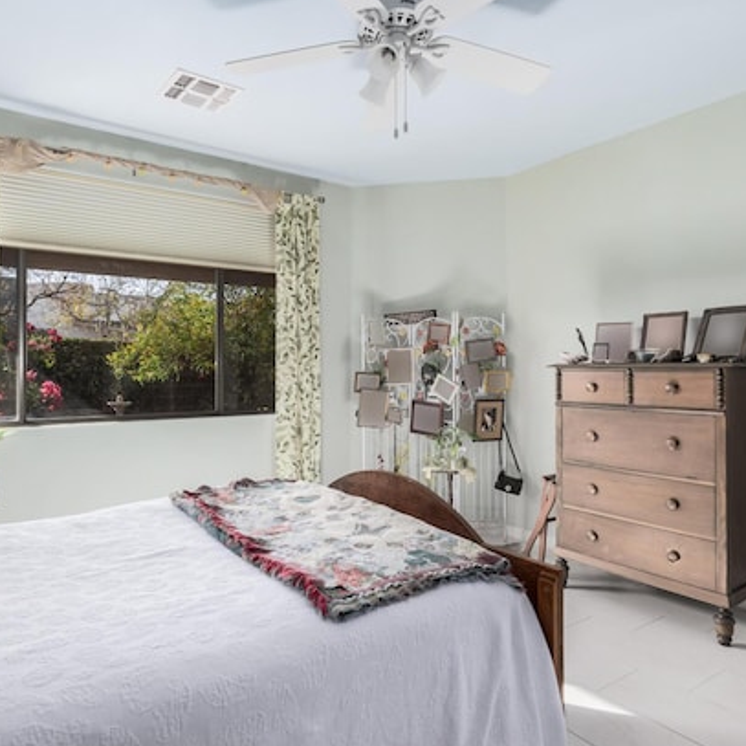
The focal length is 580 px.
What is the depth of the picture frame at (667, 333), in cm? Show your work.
Edge pixels: (640, 332), (686, 332)
Physical span ≈ 24.6 cm
Span in the image = 686 - 640 = 46 px
Depth = focal length · physical span / span in the image = 580 · 24.6 / 46 = 310.2 cm
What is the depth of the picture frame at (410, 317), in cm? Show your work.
Edge pixels: (383, 317), (437, 313)
Physical span ≈ 38.8 cm
Span in the image = √((437 - 383)² + (317 - 313)²) = 54 px
Depth = focal length · physical span / span in the image = 580 · 38.8 / 54 = 416.7 cm
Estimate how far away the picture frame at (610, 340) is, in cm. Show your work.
Edge pixels: (612, 322), (612, 363)
Physical span ≈ 24.0 cm
Span in the image = 363 - 322 = 41 px
Depth = focal length · physical span / span in the image = 580 · 24.0 / 41 = 339.5 cm
